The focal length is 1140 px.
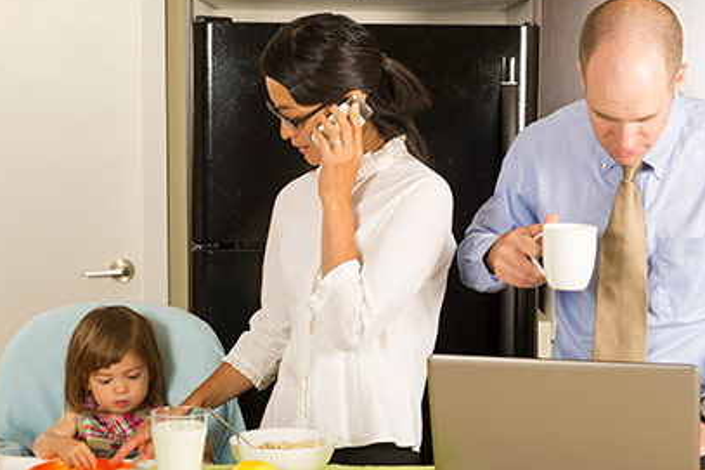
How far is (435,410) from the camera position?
56.1 inches

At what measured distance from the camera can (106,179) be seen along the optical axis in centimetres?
320

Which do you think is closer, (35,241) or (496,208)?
(496,208)

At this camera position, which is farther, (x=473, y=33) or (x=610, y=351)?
(x=473, y=33)

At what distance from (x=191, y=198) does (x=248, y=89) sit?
0.32 metres

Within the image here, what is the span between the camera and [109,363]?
2.32 metres

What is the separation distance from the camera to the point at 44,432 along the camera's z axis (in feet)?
7.72

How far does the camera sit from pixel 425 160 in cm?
203

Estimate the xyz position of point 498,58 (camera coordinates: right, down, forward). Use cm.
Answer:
(36, -43, 279)

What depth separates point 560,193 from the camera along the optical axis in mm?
2013

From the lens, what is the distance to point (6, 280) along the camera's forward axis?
3217 millimetres

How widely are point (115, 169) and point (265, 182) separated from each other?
0.59m

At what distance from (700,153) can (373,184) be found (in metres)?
0.55

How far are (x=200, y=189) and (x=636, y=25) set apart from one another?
4.55 feet

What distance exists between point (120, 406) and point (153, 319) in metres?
0.19

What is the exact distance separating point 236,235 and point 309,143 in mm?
935

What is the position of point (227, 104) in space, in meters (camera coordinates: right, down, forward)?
(-0.31, -0.32, 2.81)

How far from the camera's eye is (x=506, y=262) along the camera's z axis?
1835 millimetres

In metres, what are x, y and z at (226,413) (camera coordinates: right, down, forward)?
(-0.26, 0.36, 2.31)

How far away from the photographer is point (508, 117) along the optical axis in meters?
2.78

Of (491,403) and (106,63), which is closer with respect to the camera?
(491,403)

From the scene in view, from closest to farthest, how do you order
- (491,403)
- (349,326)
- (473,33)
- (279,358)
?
(491,403)
(349,326)
(279,358)
(473,33)

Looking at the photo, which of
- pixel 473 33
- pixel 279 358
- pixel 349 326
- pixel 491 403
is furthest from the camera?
pixel 473 33
